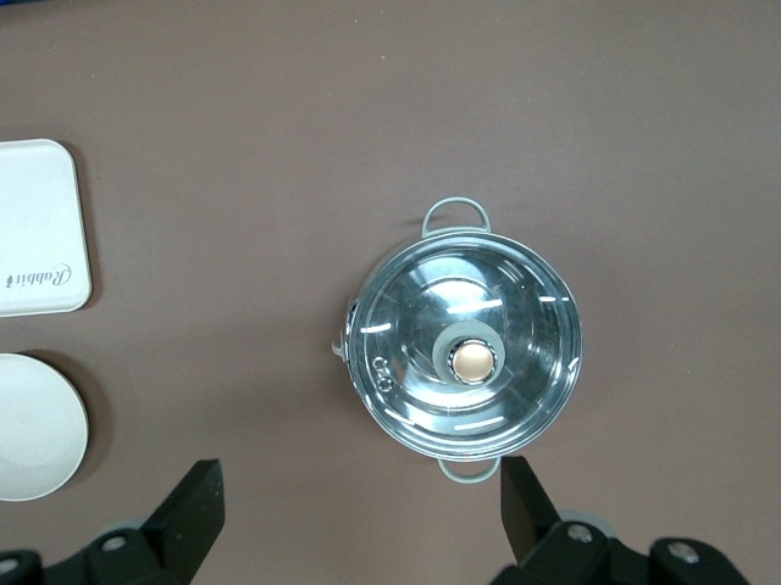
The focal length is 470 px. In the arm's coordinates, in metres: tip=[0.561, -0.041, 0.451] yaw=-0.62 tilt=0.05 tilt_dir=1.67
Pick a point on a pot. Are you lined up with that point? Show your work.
Pot: pixel (459, 346)
Going straight down, the gripper lands at: (392, 316)
Offset right in the picture ≈ 0.067 m
Offset up in the picture ≈ -0.013 m
Picture right, in the arm's axes = (cos(yaw), sin(yaw)) = (cos(-0.62), sin(-0.62)) = (0.814, -0.581)
Picture up, in the arm's axes = (-sin(yaw), cos(yaw)) = (0.581, 0.814)
Move = offset right × picture right + offset up × picture up = 0.067 × (0.814, -0.581) + (-0.013) × (0.581, 0.814) = (0.047, -0.050) m
Goal = tip + move = (0.561, -0.041) + (0.047, -0.050) = (0.608, -0.091) m
Length of the move = √(0.047² + (-0.050)²) = 0.069 m
Lined up (within 0.02 m)? 0.069 ≥ 0.02, so no
